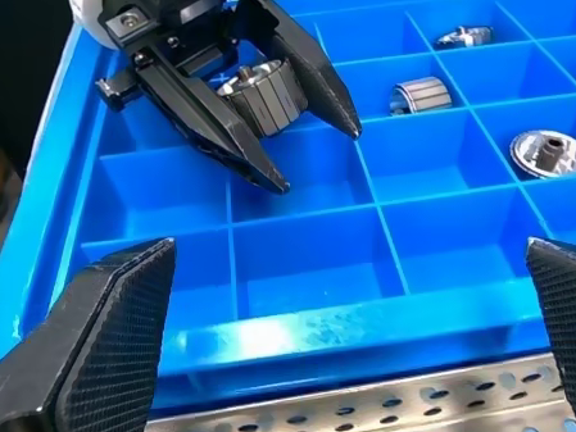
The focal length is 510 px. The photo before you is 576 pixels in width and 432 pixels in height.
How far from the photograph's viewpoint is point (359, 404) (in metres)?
0.148

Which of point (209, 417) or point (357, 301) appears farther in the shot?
point (357, 301)

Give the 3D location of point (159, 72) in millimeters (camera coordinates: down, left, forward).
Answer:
(-52, 47, 182)

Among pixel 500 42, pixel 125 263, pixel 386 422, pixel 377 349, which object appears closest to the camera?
pixel 125 263

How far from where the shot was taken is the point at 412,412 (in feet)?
0.523

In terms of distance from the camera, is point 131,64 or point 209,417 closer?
point 209,417

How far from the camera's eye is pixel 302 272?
201mm

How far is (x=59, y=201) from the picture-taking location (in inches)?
6.93

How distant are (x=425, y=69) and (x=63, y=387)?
235 millimetres

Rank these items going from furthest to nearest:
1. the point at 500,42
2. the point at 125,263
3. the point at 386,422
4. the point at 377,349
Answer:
the point at 500,42, the point at 386,422, the point at 377,349, the point at 125,263

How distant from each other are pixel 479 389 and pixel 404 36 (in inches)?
8.03

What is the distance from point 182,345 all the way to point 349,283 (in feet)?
0.277

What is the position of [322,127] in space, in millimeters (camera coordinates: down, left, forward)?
(-38, -15, 217)

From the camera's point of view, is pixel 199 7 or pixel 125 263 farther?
pixel 199 7

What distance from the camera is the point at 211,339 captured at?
0.131m

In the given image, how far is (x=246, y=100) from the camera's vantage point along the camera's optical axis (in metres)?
0.181

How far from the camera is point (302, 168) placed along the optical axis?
0.745ft

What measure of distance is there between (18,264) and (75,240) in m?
0.022

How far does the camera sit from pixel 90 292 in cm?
7.4

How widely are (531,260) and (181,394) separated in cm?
9.3

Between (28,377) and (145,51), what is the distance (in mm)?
144

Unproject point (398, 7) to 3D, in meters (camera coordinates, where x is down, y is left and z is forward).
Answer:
(-0.116, -0.061, 0.277)

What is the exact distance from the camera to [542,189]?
188 millimetres
